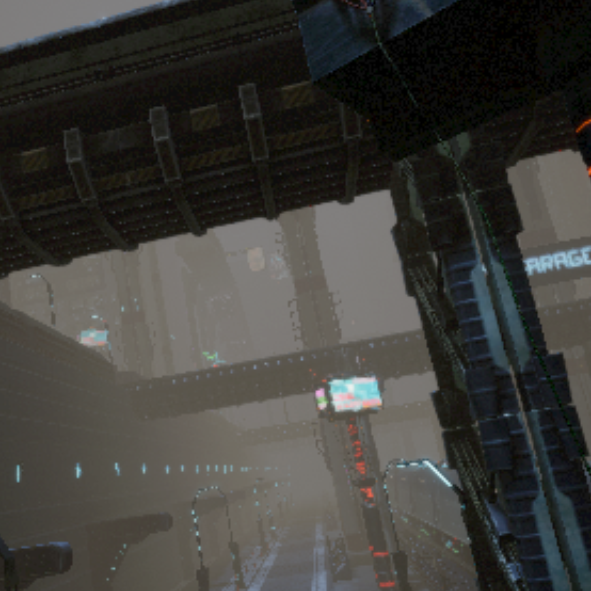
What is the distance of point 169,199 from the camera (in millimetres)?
10615

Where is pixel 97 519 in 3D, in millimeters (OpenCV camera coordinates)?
(-9074, 10190, 29494)

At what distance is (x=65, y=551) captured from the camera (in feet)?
51.2

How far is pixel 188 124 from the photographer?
996 cm

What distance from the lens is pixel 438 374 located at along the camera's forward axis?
1197 centimetres

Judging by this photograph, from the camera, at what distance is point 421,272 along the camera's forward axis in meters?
12.2

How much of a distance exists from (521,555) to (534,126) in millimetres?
5995

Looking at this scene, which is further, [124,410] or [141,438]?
[141,438]

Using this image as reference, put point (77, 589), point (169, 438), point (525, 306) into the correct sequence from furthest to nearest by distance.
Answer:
point (169, 438) > point (77, 589) > point (525, 306)

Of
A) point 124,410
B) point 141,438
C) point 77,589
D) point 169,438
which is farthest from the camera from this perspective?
point 169,438

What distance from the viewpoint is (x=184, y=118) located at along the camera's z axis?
9.99 meters

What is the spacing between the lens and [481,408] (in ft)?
30.4

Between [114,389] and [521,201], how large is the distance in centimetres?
3170

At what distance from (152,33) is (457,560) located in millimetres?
27503

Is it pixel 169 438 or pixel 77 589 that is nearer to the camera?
pixel 77 589

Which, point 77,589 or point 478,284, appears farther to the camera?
point 77,589

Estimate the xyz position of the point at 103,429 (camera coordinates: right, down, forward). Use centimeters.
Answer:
(-968, 673, 3270)

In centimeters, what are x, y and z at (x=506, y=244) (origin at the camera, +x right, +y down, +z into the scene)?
(268, -66, 978)

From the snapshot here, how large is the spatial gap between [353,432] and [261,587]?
41.6 ft

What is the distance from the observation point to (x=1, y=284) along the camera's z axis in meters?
45.2

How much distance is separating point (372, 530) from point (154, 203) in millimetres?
21926

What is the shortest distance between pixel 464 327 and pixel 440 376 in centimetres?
258

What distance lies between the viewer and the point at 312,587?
34.6 m
